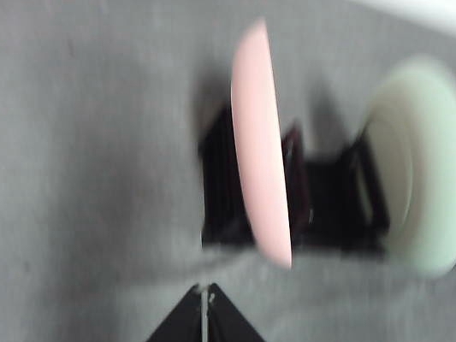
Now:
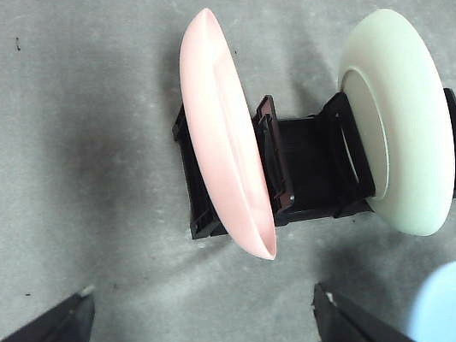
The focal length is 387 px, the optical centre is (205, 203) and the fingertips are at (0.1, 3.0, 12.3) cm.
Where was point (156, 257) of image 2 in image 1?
[163, 256]
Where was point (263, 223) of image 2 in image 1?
[286, 229]
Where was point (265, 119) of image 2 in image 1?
[291, 146]
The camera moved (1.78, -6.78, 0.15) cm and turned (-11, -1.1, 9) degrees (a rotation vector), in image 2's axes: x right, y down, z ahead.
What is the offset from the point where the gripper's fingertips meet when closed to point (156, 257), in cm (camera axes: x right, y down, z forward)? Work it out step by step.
Same point in image 1: (163, 256)
Lens distortion: small
Corrected for the turn = (163, 256) rotated by (11, 1.1, -9) degrees = (174, 187)
Disparity in y = 187 - 257 = -70 px
Pixels from centre = 187 - 203 = -16 px
Depth = (focal length · move down - pixels from centre · move ahead) / disparity = (387 · (-6.78) - (-16) · 0.15) / (-70) = (-2623.86 - (-2.4)) / (-70) = -2621.46 / (-70) = 37.4 cm
Right of the camera = (x - centre x) · depth / focal length = (156 - 205) · 37.4 / 387 = -4.7 cm
Down from the camera = (y - centre y) · depth / focal length = (257 - 203) · 37.4 / 387 = 5.2 cm
Offset = (right, down, depth) - fingertips = (-4.7, 5.2, 37.4) - (0.1, 3.0, 12.3) = (-4.8, 2.2, 25.1) cm
Is that point where the fingertips would close? no
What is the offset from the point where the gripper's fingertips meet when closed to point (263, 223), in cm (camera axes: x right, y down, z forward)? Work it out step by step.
Same point in image 1: (286, 229)
Lens distortion: small
Corrected for the turn = (286, 229) rotated by (11, 1.1, -9) degrees = (292, 141)
Disparity in y = 141 - 223 = -82 px
Pixels from centre = 141 - 203 = -62 px
Depth = (focal length · move down - pixels from centre · move ahead) / disparity = (387 · (-6.78) - (-62) · 0.15) / (-82) = (-2623.86 - (-9.3)) / (-82) = -2614.56 / (-82) = 31.9 cm
Right of the camera = (x - centre x) · depth / focal length = (263 - 205) · 31.9 / 387 = 4.8 cm
Down from the camera = (y - centre y) · depth / focal length = (223 - 203) · 31.9 / 387 = 1.6 cm
Offset = (right, down, depth) - fingertips = (4.8, 1.6, 31.9) - (0.1, 3.0, 12.3) = (4.7, -1.4, 19.6) cm
Is that point where the fingertips would close? no
